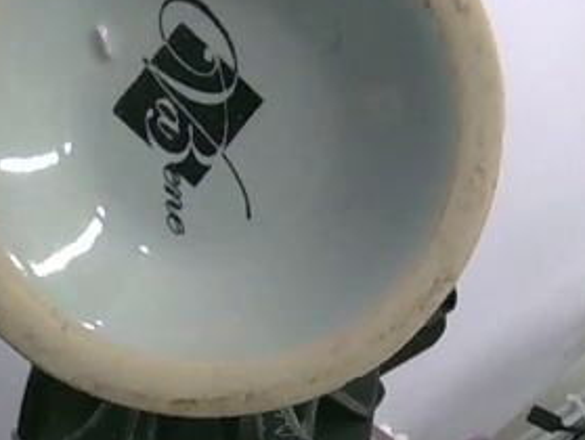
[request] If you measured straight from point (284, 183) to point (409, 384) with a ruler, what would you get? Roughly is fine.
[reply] About 752 millimeters, straight-line.
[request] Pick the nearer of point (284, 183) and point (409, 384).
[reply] It's point (284, 183).
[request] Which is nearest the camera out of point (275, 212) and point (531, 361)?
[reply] It looks like point (275, 212) is nearer.
